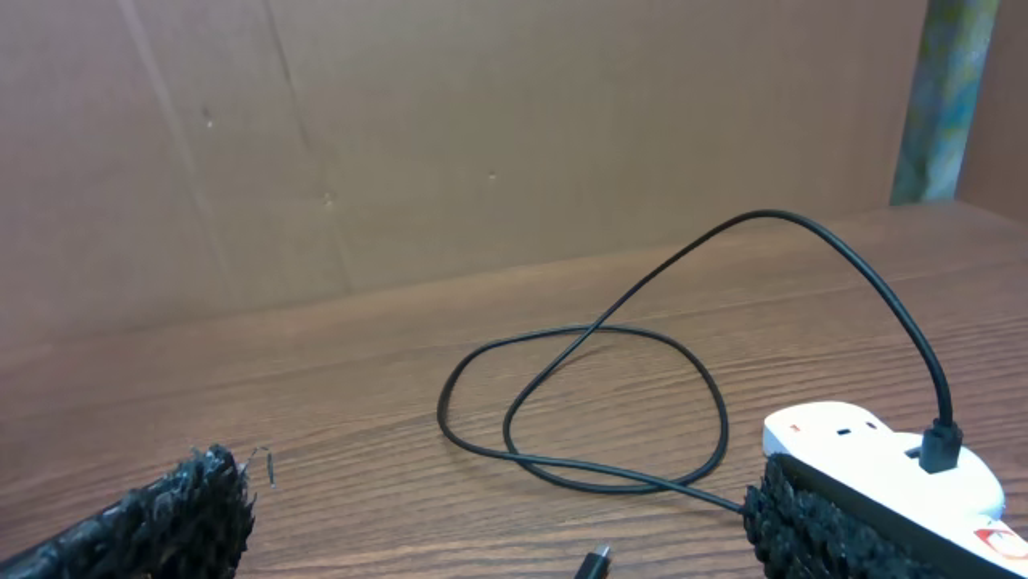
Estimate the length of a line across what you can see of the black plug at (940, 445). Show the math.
Physical span ≈ 1.4 cm
Endpoints: (933, 472), (946, 427)
Span in the image = √((946 - 933)² + (472 - 427)²) = 47 px
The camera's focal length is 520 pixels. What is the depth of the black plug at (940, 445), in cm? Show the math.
Depth = focal length × physical span / span in the image = 520 × 1.4 / 47 = 15.5 cm
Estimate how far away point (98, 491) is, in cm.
38.6
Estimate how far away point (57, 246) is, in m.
0.599
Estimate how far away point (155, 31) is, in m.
0.517
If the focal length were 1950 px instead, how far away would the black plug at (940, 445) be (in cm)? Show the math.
Depth = focal length × physical span / span in the image = 1950 × 1.4 / 47 = 58.1 cm
